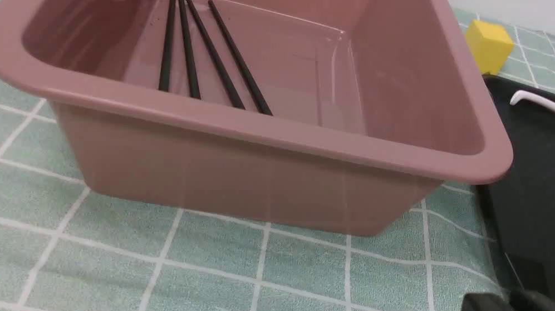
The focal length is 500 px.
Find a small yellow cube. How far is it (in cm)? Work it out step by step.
Pixel: (487, 38)
Edge pixels: (479, 20), (501, 66)
Size in pixels = sqrt((501 - 479)^2 + (66 - 20)^2) = 51 px
Actual size ≈ 4.8 cm
Distance = focal length * actual size / size in pixels = 500 * 4.8 / 51 = 47.1 cm
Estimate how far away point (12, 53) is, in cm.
18.1
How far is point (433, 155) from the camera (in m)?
0.22
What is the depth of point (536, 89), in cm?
46.7
